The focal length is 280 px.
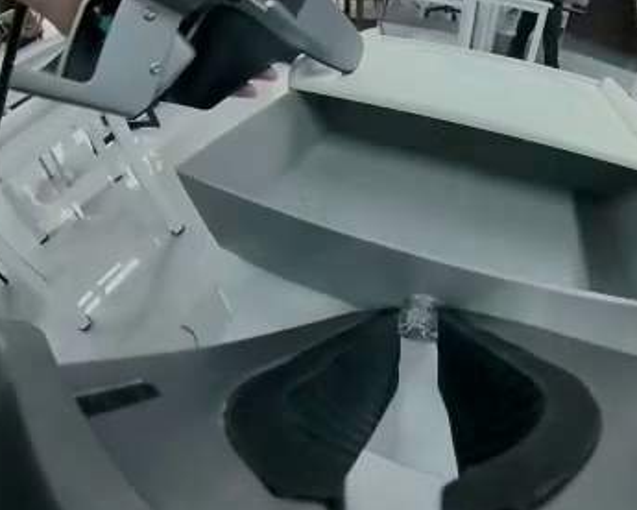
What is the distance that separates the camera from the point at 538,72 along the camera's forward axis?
0.497 ft

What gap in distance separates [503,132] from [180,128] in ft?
7.025

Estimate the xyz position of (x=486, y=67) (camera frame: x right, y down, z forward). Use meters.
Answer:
(0.128, -0.148, 0.160)

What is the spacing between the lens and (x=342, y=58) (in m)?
0.146

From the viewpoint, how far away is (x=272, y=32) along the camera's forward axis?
0.130 m

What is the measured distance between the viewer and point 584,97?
4.84 inches

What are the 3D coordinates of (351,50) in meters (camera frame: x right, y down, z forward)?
(0.013, -0.126, 0.146)

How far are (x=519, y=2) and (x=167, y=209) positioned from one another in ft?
7.474

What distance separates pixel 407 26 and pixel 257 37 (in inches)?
140.83

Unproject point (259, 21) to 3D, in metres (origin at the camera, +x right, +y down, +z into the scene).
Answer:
(-0.042, -0.121, 0.124)

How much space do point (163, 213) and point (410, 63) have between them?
1.163 meters

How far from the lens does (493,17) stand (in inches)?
63.75

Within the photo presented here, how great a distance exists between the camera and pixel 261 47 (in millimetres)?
142

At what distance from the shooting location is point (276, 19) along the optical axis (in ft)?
0.370

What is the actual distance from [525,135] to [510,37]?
3.307 meters

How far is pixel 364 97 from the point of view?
144 millimetres

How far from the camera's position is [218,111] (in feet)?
6.165
